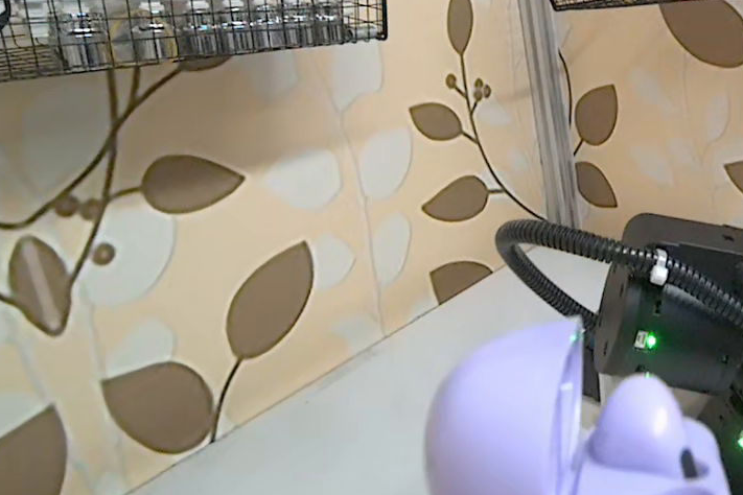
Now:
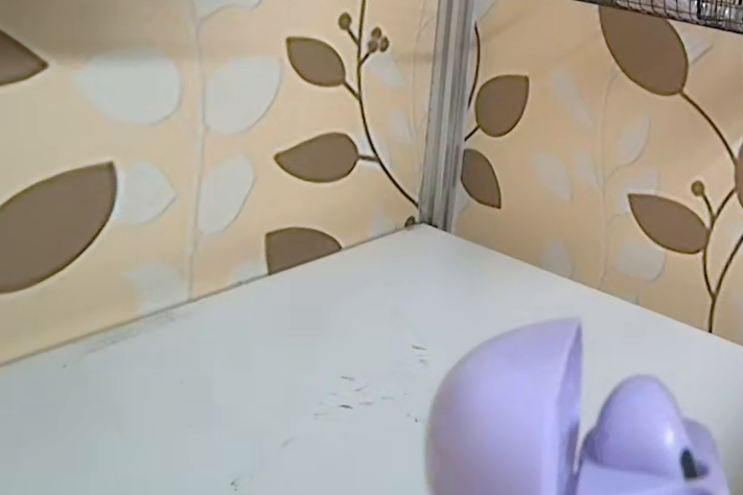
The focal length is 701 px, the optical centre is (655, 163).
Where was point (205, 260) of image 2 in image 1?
[388, 304]
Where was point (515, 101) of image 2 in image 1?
[607, 109]
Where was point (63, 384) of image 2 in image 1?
[309, 416]
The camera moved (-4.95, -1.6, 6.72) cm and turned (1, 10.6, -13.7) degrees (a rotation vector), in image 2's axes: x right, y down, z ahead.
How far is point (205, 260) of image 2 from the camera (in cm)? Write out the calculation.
Match in image 1: (388, 304)
Lens distortion: small, but non-square pixels can throw off triangulation
Estimated depth: about 67.5 cm
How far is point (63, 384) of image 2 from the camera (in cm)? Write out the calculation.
Match in image 1: (309, 416)
Lens distortion: small, but non-square pixels can throw off triangulation
Estimated depth: about 50.5 cm
